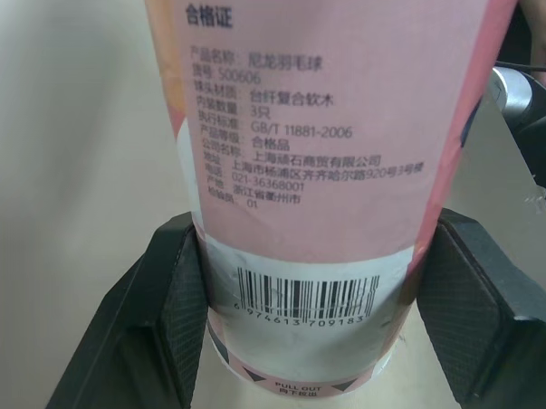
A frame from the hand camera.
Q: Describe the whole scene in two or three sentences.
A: A pink and white cylindrical package with printed Chinese text and a barcode is held between two dark gripper fingers. Behind it is a plain greyish surface. Part of a dark object with a silvery piece shows at the right edge.
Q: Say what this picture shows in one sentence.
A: The picture shows a gripper with dark fingers around a pink and white labelled tube over a plain grey surface.
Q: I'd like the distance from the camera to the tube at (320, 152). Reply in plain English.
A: The distance between the lens and the tube at (320, 152) is 5.4 centimetres.
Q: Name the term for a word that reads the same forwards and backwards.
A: A palindrome
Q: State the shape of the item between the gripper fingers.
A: Roughly cylindrical
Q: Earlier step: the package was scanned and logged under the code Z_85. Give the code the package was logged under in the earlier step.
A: The package was logged under the code Z_85.
